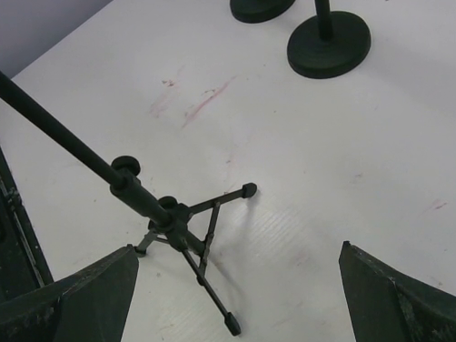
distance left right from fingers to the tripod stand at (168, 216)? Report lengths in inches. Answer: 2.6 inches to the left
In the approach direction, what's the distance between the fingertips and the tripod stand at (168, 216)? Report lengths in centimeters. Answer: 11.0 centimeters
